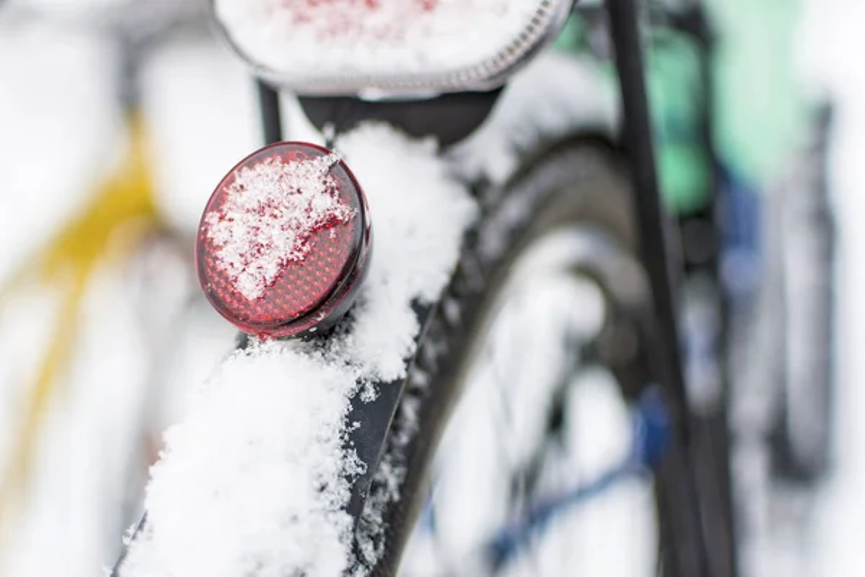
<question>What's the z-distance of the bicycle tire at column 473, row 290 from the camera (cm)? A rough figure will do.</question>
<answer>~46 cm.</answer>
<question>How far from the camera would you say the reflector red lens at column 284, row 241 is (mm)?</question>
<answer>~393 mm.</answer>
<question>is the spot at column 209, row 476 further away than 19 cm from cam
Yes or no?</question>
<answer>Yes.</answer>
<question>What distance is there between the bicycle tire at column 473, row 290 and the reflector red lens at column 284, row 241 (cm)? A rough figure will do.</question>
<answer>~9 cm.</answer>
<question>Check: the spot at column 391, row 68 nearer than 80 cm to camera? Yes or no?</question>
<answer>Yes.</answer>
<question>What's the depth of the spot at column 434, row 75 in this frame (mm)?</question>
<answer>~421 mm.</answer>
